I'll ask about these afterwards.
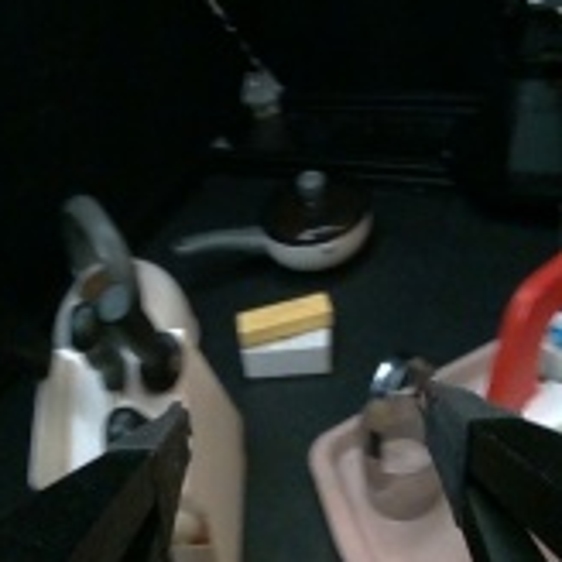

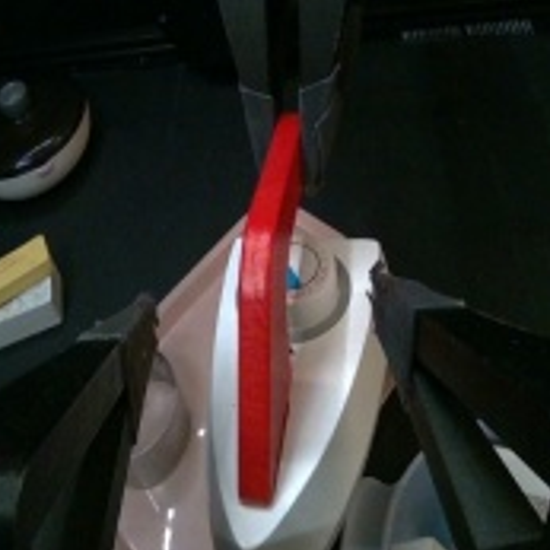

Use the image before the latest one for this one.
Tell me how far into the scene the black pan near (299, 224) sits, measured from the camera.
Maybe 18.6 in.
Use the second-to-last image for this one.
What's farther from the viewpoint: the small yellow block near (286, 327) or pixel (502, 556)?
The small yellow block near (286, 327), it's more distant.
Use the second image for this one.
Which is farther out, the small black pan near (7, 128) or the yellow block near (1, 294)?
The small black pan is deeper.
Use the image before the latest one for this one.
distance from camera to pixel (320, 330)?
I'd say 15.8 in.
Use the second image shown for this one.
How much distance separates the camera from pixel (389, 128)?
14.9 in from the camera.
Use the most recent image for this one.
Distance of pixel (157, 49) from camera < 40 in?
yes
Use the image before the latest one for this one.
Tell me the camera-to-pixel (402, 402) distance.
Its depth is about 11.5 in.
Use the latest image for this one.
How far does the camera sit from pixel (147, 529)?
Estimated at 10.0 in.
